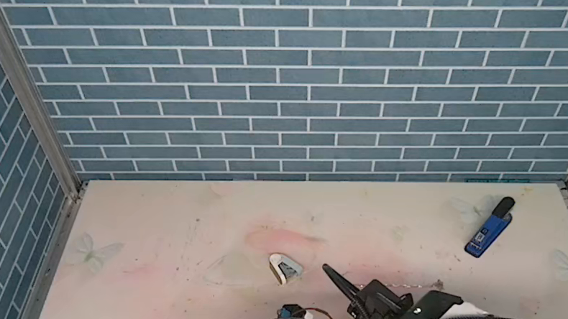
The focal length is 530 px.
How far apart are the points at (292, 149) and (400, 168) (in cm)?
25.9
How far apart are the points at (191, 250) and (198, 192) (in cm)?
16.9
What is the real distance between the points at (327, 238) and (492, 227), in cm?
35.0
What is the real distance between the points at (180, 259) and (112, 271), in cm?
13.8
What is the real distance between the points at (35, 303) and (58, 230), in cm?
19.3
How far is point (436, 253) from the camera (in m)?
1.121
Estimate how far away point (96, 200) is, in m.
1.213
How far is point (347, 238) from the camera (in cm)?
113.9
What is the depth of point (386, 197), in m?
1.222
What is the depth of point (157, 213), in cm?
118.2
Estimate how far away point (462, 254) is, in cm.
111.8
